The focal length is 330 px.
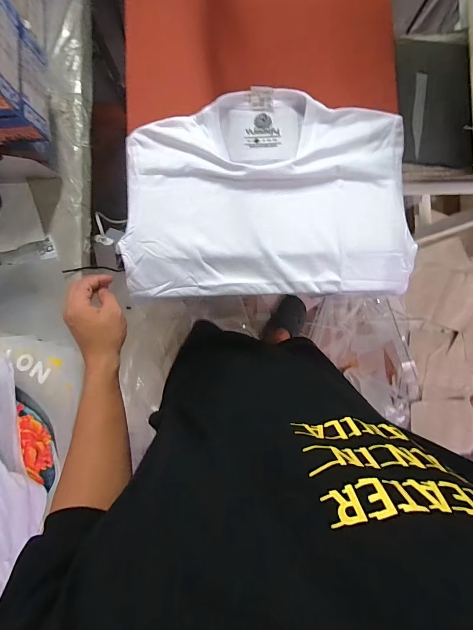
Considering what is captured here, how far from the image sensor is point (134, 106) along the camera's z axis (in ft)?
1.522

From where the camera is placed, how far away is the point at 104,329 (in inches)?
16.88

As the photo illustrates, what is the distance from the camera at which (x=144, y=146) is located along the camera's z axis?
459 mm

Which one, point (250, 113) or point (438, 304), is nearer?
point (250, 113)

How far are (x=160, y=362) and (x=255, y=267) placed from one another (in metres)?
0.410

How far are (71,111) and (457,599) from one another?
1.002 metres

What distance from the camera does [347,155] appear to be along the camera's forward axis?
0.470m

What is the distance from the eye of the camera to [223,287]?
0.492 meters

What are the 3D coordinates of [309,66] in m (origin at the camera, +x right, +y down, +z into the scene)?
(0.108, -0.372, 0.470)

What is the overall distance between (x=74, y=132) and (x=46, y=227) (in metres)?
0.188

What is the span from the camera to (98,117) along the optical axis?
0.820 metres

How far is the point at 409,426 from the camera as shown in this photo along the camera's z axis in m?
1.378

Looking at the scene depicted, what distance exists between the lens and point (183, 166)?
463 millimetres

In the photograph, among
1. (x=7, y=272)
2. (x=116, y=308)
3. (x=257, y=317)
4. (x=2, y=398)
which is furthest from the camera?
(x=257, y=317)

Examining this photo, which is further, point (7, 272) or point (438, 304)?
point (438, 304)

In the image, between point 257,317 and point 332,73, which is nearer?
point 332,73

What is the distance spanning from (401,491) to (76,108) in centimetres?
74.0

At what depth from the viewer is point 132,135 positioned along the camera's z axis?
45.7cm

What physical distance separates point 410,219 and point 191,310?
0.800 meters

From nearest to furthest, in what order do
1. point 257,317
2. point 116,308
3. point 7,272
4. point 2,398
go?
point 116,308, point 2,398, point 7,272, point 257,317

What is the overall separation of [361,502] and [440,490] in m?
0.052

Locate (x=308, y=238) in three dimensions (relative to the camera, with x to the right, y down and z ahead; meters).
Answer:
(0.103, -0.112, 0.477)

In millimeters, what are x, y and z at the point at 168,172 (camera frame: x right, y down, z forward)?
(-99, -208, 462)
